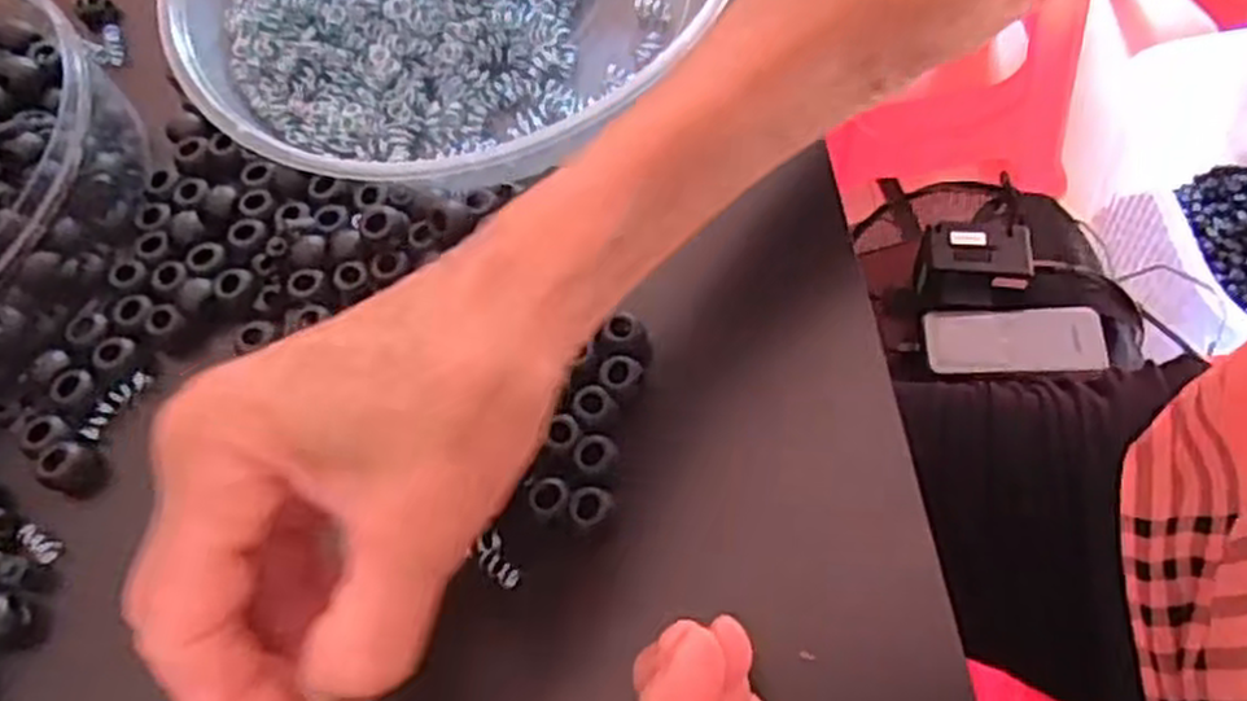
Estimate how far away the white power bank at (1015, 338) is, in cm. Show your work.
Edges: (923, 345), (1107, 340)
Physical size ≈ 13.6 cm
Apparent size = √((1107 - 923)² + (345 - 340)²) = 184 px
Focal length ≈ 980 px
Distance = focal length · physical size / apparent size = 980 · 13.6 / 184 = 72.4 cm
